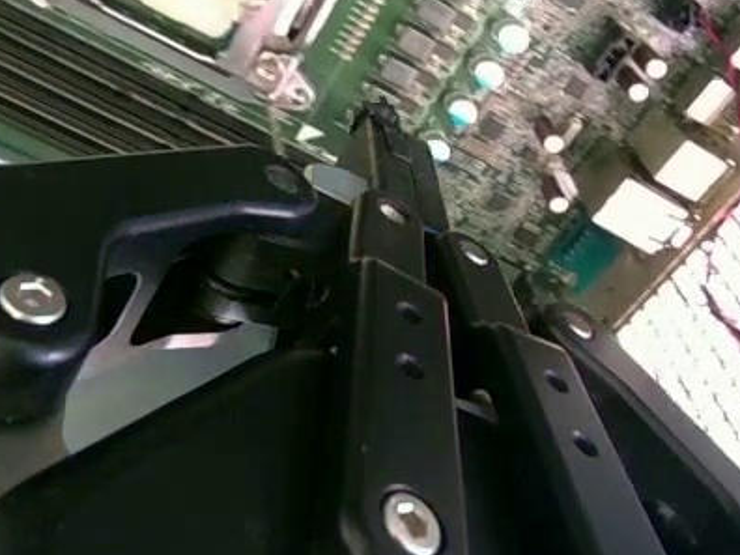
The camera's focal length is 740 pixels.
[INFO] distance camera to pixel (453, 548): 7 centimetres
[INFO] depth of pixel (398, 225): 12 centimetres
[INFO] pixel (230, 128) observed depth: 23 centimetres
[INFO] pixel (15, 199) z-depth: 8 centimetres
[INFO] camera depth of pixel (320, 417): 8 centimetres
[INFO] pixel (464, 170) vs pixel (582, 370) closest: pixel (582, 370)
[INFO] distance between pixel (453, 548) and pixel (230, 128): 19 centimetres
